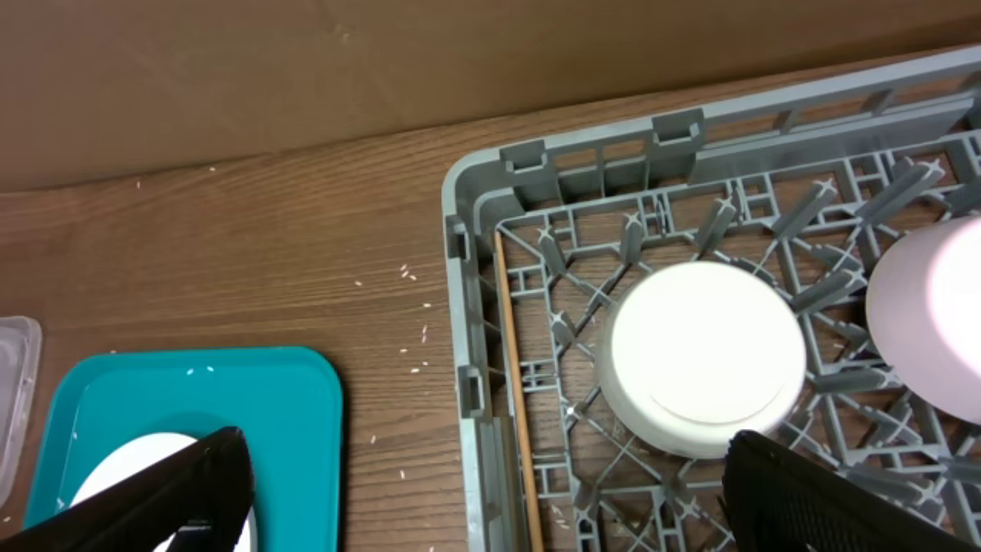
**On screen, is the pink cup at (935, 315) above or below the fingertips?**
above

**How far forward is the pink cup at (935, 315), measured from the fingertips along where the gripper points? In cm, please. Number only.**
14.5

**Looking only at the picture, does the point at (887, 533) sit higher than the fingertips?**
no

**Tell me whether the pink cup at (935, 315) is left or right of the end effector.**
right

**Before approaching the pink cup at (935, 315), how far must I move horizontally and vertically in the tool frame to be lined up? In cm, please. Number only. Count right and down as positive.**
[22.4, 5.0]

